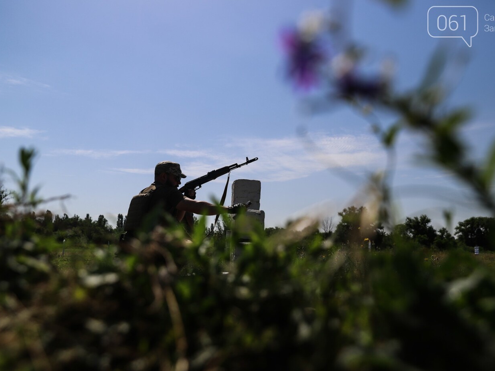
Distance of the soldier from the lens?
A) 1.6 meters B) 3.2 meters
B

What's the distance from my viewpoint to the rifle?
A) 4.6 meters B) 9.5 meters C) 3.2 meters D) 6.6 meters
A

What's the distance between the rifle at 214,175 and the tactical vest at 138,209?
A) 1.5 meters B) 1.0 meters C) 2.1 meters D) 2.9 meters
A

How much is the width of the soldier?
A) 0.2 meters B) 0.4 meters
B

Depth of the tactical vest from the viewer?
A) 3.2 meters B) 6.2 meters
A

